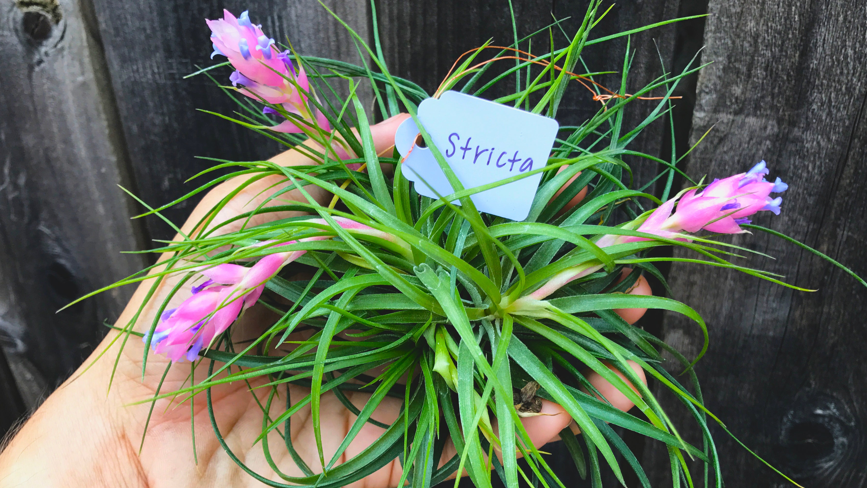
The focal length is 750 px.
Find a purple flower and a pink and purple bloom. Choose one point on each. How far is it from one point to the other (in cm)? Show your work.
Purple flower: pixel (232, 296), depth ≈ 22.1 cm
Pink and purple bloom: pixel (690, 218), depth ≈ 22.4 cm
Difference across the image ≈ 13.9 cm
Depth difference = 22.4 - 22.1 = 0.3 cm
Straight-line distance = √(difference across the image² + depth difference²) = √(13.9² + 0.3²) = 13.9 cm
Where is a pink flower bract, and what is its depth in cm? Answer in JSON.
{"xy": [264, 72], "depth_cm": 24.0}
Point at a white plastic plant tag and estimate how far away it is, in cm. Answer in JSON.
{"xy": [477, 151], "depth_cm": 23.7}
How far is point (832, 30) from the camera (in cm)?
31.0
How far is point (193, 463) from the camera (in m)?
0.290
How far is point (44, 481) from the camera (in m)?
0.289
